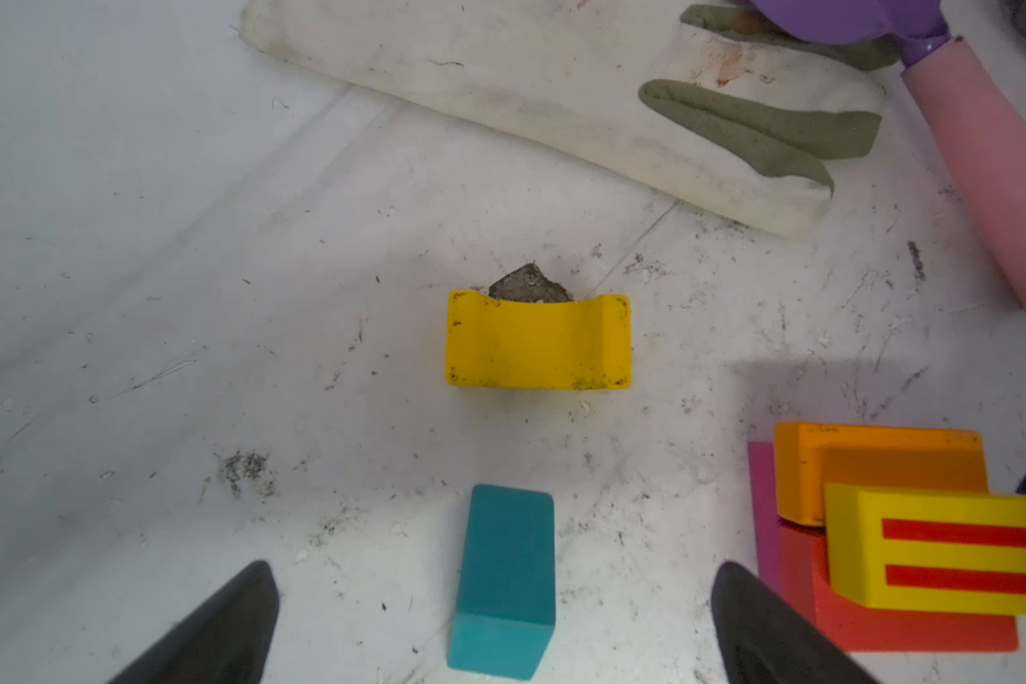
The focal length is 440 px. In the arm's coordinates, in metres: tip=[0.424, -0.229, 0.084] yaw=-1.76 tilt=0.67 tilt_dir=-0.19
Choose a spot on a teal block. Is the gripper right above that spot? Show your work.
Teal block: at (507, 584)
Going straight down, the gripper lands at: (494, 543)
Gap right in the image ~ 0.004 m
Gap up in the image ~ -0.009 m
Image right, in the arm's axes = (cos(yaw), sin(yaw)) = (cos(-1.76), sin(-1.76)) = (-0.188, -0.982)
Image up, in the arm's axes = (-sin(yaw), cos(yaw)) = (0.982, -0.188)
Move = gap right * image right + gap up * image up = 0.004 * (-0.188, -0.982) + (-0.009) * (0.982, -0.188) = (-0.010, -0.002) m
Goal = tip + move = (0.424, -0.229) + (-0.010, -0.002) = (0.414, -0.231) m
Distance to move = sqrt((-0.010)**2 + (-0.002)**2) = 0.010 m
Lined up (within 0.02 m)? 0.010 < 0.02, so yes
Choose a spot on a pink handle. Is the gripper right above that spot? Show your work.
Pink handle: at (992, 142)
Going straight down, the gripper lands at: (494, 543)
Gap right in the image ~ 0.174 m
Gap up in the image ~ 0.123 m
Image right, in the arm's axes = (cos(yaw), sin(yaw)) = (cos(-1.76), sin(-1.76)) = (-0.188, -0.982)
Image up, in the arm's axes = (-sin(yaw), cos(yaw)) = (0.982, -0.188)
Move = gap right * image right + gap up * image up = 0.174 * (-0.188, -0.982) + 0.123 * (0.982, -0.188) = (0.088, -0.194) m
Goal = tip + move = (0.424, -0.229) + (0.088, -0.194) = (0.512, -0.423) m
Distance to move = sqrt(0.088**2 + (-0.194)**2) = 0.213 m
Lined up (within 0.02 m)? 0.213 >= 0.02, so no
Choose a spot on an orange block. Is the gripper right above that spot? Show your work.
Orange block: at (867, 455)
Going straight down, the gripper lands at: (494, 543)
Gap right in the image ~ 0.114 m
Gap up in the image ~ 0.025 m
Image right, in the arm's axes = (cos(yaw), sin(yaw)) = (cos(-1.76), sin(-1.76)) = (-0.188, -0.982)
Image up, in the arm's axes = (-sin(yaw), cos(yaw)) = (0.982, -0.188)
Move = gap right * image right + gap up * image up = 0.114 * (-0.188, -0.982) + 0.025 * (0.982, -0.188) = (0.003, -0.117) m
Goal = tip + move = (0.424, -0.229) + (0.003, -0.117) = (0.427, -0.346) m
Distance to move = sqrt(0.003**2 + (-0.117)**2) = 0.117 m
Lined up (within 0.02 m)? 0.117 >= 0.02, so no
